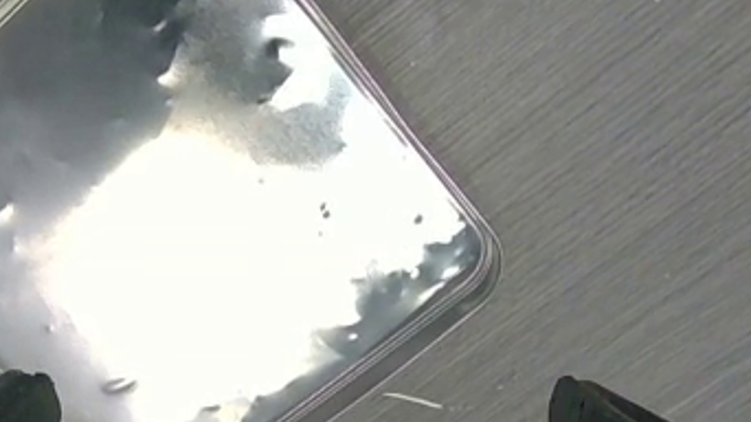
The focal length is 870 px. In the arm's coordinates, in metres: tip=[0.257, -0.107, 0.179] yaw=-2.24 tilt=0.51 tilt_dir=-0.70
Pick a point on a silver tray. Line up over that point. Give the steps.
Silver tray: pixel (146, 190)
Spot straight below the gripper: (296, 169)
Offset right in the picture ≈ -0.053 m
Offset up in the picture ≈ -0.007 m
Picture right, in the arm's axes = (cos(yaw), sin(yaw)) = (cos(-2.24), sin(-2.24)) = (-0.620, -0.784)
Picture up, in the arm's axes = (-sin(yaw), cos(yaw)) = (0.784, -0.620)
Move = offset right * picture right + offset up * picture up = -0.053 * (-0.620, -0.784) + (-0.007) * (0.784, -0.620) = (0.027, 0.046) m
Target = tip + move = (0.257, -0.107) + (0.027, 0.046) = (0.284, -0.061) m
Length of the move = sqrt(0.027^2 + 0.046^2) = 0.053 m
Lined up before the move (within 0.02 m)? 0.053 >= 0.02, so no
